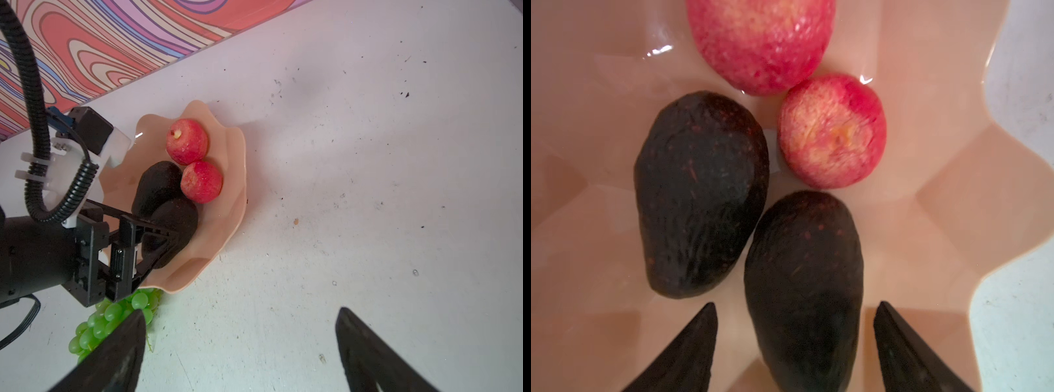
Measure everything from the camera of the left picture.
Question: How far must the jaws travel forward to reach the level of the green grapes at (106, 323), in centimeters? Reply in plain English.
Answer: The remaining forward travel before the fingers are even with the green grapes at (106, 323) is 10.4 cm.

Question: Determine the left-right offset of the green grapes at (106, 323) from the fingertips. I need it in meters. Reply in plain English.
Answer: Compared with the fingertips, the green grapes at (106, 323) sits off to the side by 0.149 m left.

